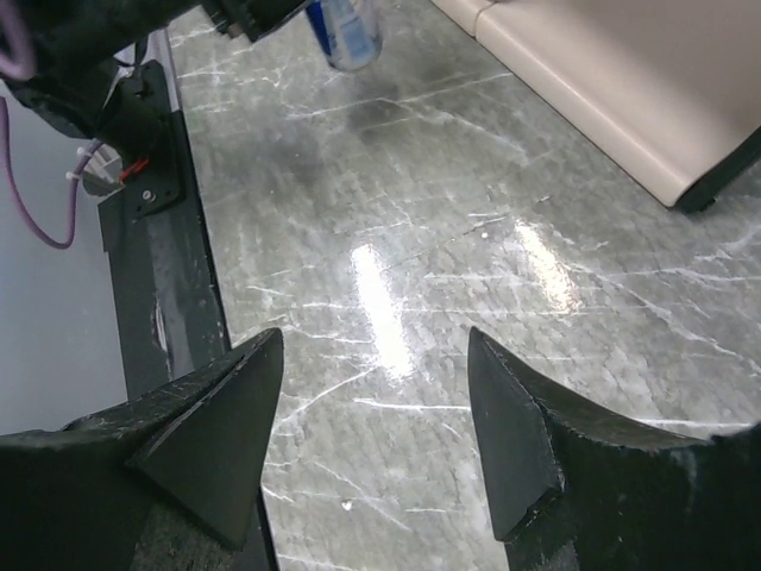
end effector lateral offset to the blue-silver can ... left: 30 mm
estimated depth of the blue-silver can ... 349 mm
